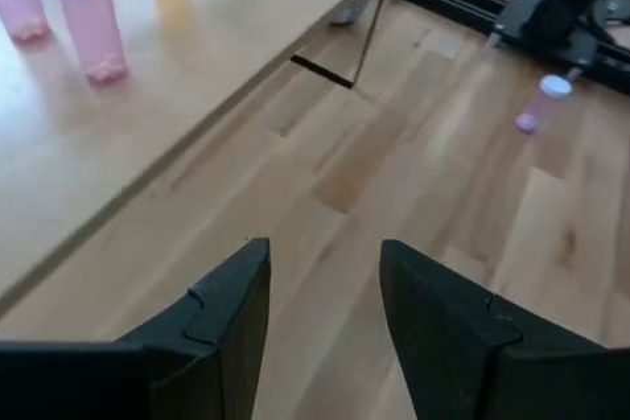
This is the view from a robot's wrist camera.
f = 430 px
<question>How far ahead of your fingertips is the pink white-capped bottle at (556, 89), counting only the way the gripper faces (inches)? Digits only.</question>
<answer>13.2</answer>
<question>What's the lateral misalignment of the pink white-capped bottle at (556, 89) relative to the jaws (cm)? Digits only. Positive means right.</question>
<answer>+25.2</answer>
